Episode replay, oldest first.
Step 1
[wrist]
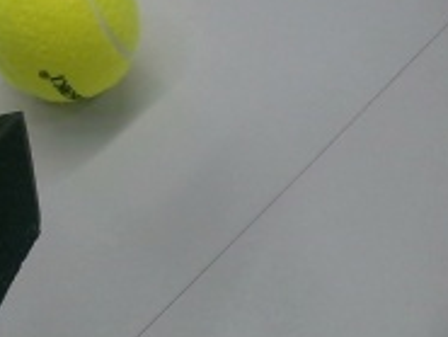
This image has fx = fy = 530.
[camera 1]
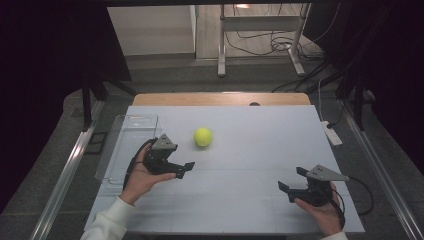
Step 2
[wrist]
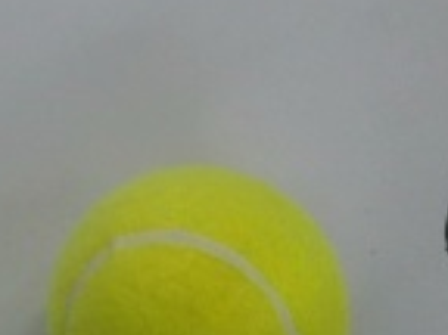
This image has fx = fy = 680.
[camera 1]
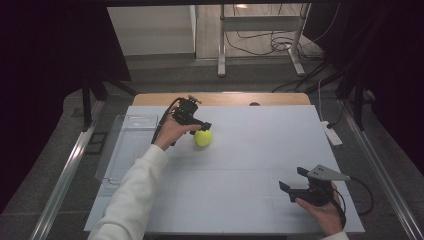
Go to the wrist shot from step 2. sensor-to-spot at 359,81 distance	0.219 m
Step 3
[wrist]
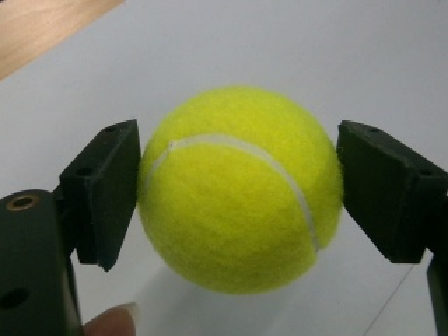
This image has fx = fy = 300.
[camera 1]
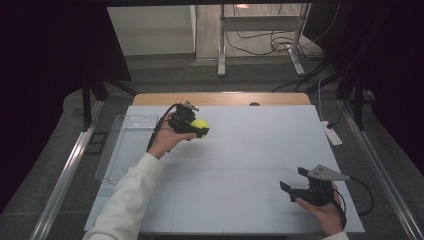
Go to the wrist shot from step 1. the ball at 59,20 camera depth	0.197 m
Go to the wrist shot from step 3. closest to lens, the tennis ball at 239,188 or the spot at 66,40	the tennis ball at 239,188
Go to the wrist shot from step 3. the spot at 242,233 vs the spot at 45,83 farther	the spot at 45,83
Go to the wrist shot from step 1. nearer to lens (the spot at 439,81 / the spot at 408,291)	the spot at 408,291
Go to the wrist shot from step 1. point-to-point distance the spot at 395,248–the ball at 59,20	0.162 m
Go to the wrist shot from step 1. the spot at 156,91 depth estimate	0.251 m
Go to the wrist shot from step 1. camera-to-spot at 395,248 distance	0.219 m
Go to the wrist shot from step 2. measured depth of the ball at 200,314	0.123 m
